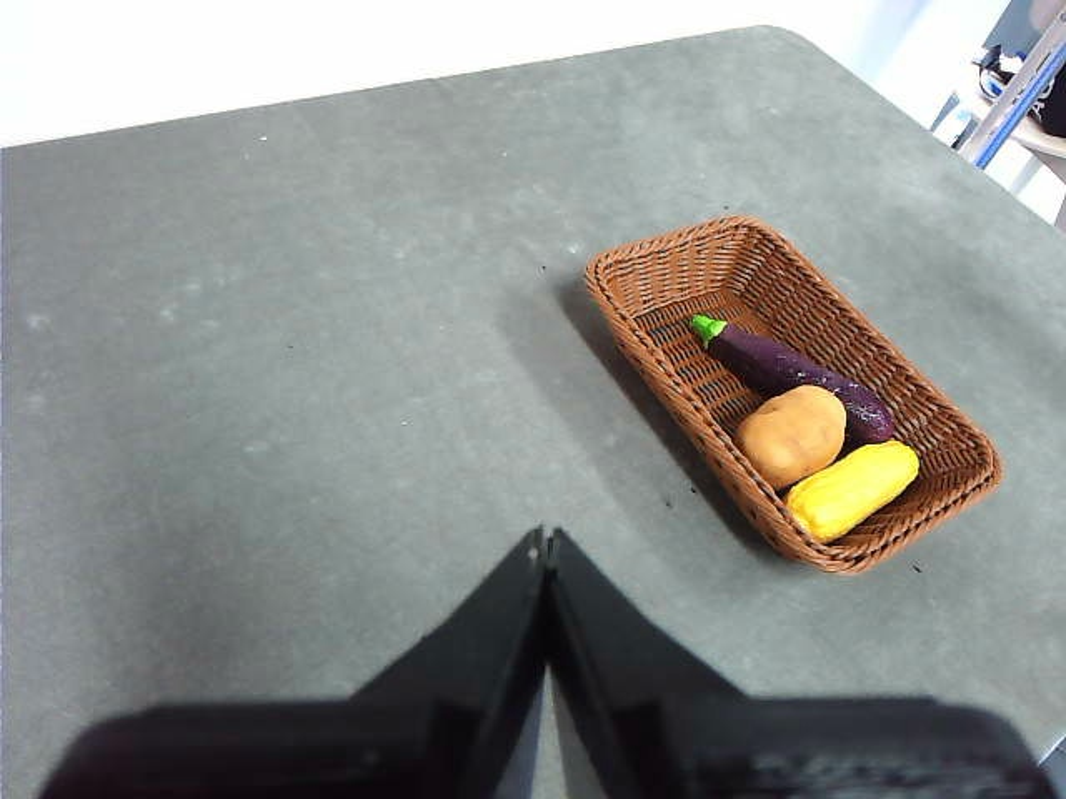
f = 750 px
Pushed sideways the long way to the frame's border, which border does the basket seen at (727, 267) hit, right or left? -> left
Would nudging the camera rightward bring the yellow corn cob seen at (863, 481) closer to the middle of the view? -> yes
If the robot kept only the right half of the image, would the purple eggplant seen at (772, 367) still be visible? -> yes
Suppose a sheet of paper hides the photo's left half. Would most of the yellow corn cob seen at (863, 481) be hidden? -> no
